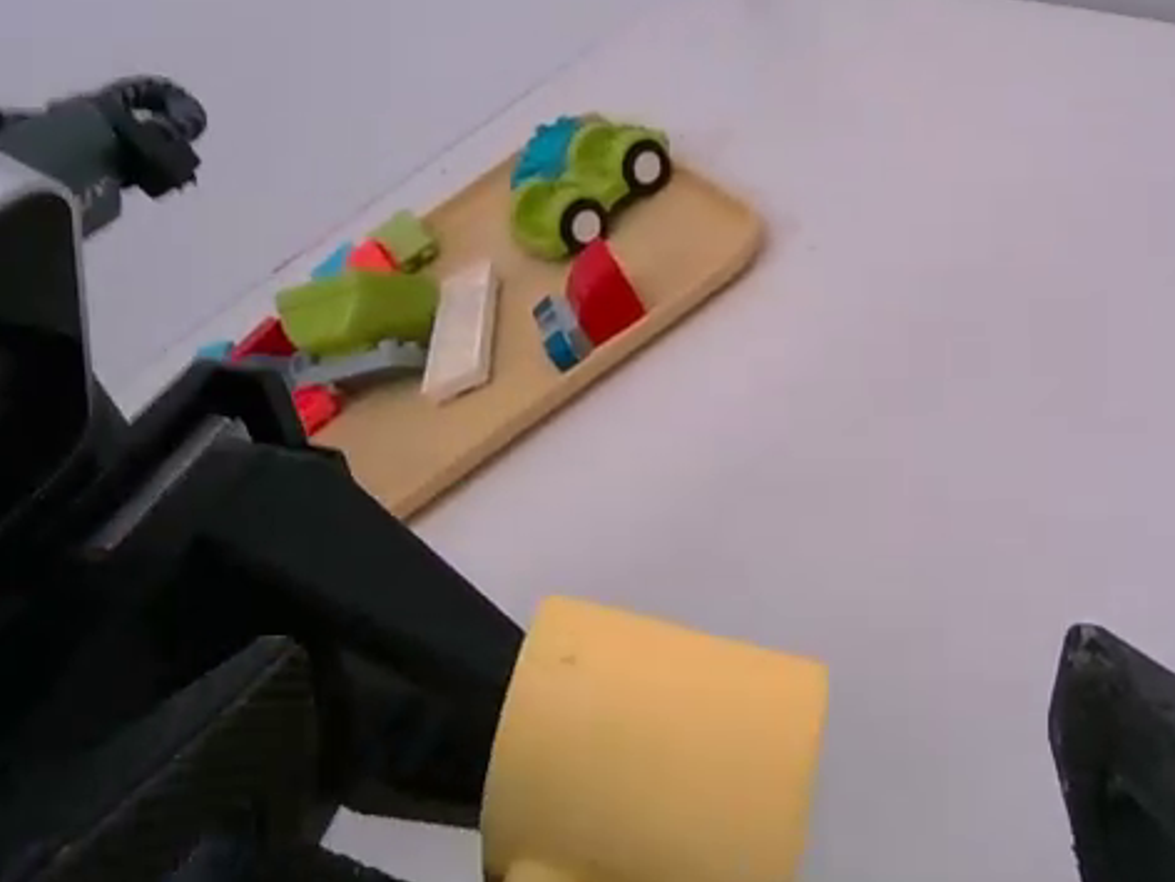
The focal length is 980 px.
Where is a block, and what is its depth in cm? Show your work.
Location: (658, 751)
Opposite edges: (494, 750), (809, 801)
Apparent size = sqrt((809 - 494)**2 + (801 - 750)**2) = 319 px
Real size ~ 3.1 cm
Distance = focal length * real size / apparent size = 980 * 3.1 / 319 = 9.5 cm
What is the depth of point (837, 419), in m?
0.350
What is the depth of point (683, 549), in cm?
33.8
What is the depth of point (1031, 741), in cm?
23.7
